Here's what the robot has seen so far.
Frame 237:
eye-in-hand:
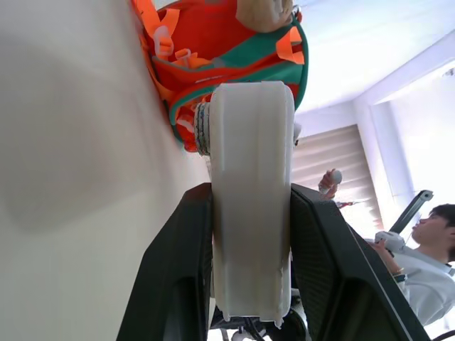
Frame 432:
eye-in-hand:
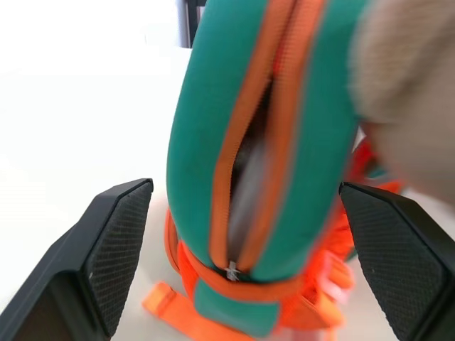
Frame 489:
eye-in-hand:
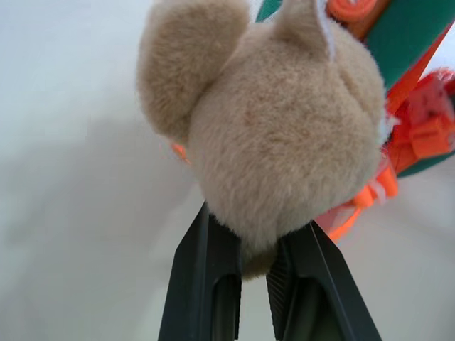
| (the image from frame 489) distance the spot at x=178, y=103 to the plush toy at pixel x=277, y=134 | 1.1 inches |
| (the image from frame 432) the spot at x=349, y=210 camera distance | 3.7 inches |
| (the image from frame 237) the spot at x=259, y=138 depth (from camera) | 3.3 inches |
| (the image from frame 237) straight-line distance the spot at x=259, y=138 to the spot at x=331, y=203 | 1.1 inches |
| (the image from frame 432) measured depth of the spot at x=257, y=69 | 3.2 inches |
